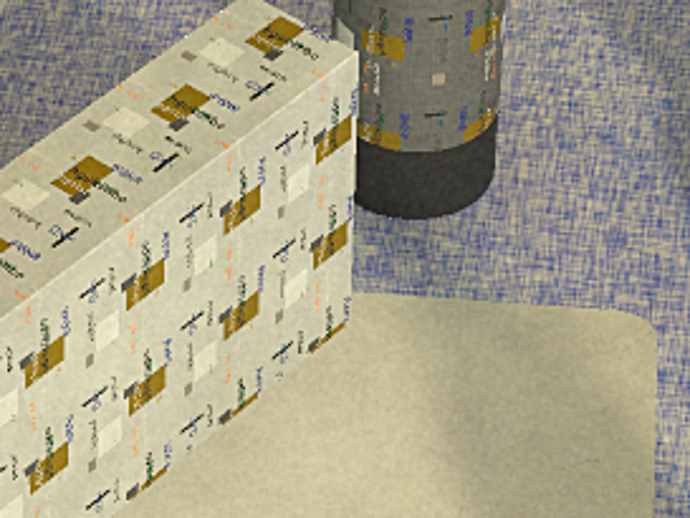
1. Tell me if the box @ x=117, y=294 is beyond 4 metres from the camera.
nope
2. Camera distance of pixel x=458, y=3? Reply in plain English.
By my estimate, pixel x=458, y=3 is 1.64 metres from the camera.
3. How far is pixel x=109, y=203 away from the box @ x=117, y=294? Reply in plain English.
The box @ x=117, y=294 lies at a distance from pixel x=109, y=203 of about 0.04 metres.
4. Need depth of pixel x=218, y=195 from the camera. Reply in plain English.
Pixel x=218, y=195 sits 1.53 metres from the camera.
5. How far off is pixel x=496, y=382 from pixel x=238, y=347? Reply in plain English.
Going straight from pixel x=238, y=347 to pixel x=496, y=382 covers 0.12 metres.
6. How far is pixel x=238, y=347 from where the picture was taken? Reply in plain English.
The distance from the camera to pixel x=238, y=347 is 1.60 metres.
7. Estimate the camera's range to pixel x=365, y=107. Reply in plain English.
The depth of pixel x=365, y=107 is 1.69 metres.
